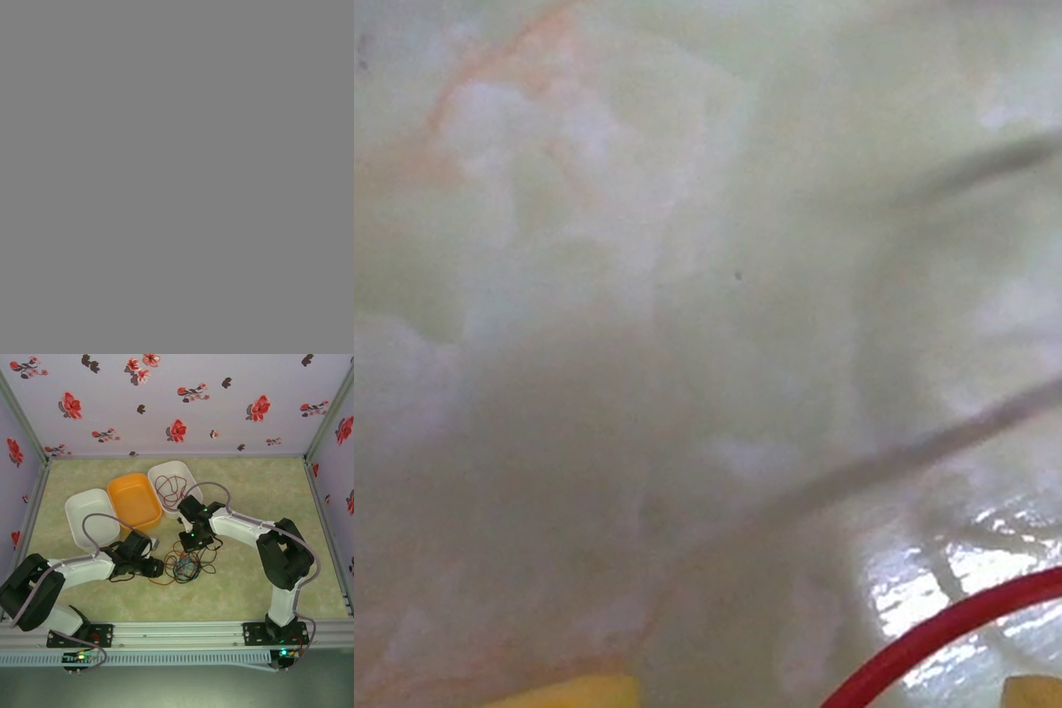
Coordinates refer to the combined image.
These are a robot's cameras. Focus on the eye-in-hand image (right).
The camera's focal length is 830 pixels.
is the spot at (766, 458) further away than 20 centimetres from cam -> No
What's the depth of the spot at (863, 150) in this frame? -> The camera is 10.2 centimetres from the spot at (863, 150).
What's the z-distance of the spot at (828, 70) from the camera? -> About 10.1 centimetres.
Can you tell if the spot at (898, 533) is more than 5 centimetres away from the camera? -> Yes
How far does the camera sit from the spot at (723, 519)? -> 9.7 centimetres from the camera.
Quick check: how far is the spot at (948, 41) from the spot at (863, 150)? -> 1.9 centimetres or so.
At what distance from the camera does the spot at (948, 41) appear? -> It's about 10.5 centimetres away.
